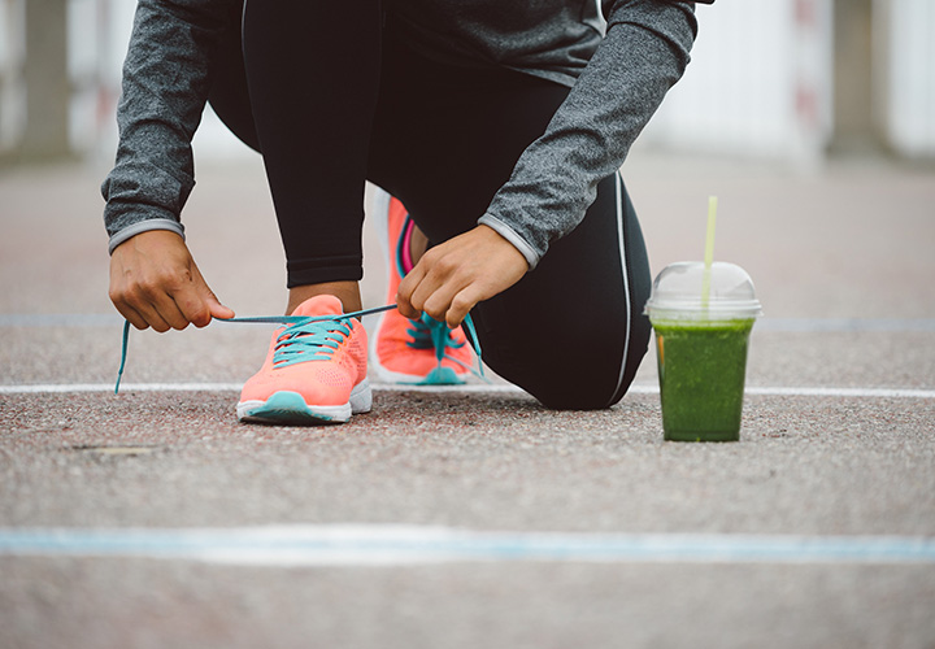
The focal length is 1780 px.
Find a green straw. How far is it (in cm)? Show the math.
Pixel: (709, 251)
Endpoints: (704, 308), (713, 196)
Span in the image = sqrt((713 - 704)**2 + (308 - 196)**2) = 112 px
Actual span ~ 9.1 cm
Distance from the camera = focal length * actual span / span in the image = 1780 * 9.1 / 112 = 144.6 cm
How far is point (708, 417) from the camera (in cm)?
147.3
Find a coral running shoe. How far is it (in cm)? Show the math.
Pixel: (401, 332)
Endpoints: (378, 190), (430, 384)
Span in the image = sqrt((430 - 378)**2 + (384 - 190)**2) = 201 px
Actual span ~ 21.5 cm
Distance from the camera = focal length * actual span / span in the image = 1780 * 21.5 / 201 = 190.4 cm
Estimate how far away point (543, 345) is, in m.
1.69
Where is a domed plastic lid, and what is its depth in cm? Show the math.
Pixel: (691, 292)
Endpoints: (652, 292), (755, 292)
Span in the image = 755 - 652 = 103 px
Actual span ~ 8.4 cm
Distance from the camera = focal length * actual span / span in the image = 1780 * 8.4 / 103 = 145.2 cm
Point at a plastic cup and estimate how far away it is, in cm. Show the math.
Pixel: (701, 348)
Endpoints: (701, 440), (703, 264)
Span in the image = sqrt((703 - 701)**2 + (440 - 264)**2) = 176 px
Actual span ~ 14.5 cm
Distance from the camera = focal length * actual span / span in the image = 1780 * 14.5 / 176 = 146.6 cm
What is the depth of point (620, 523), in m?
1.26
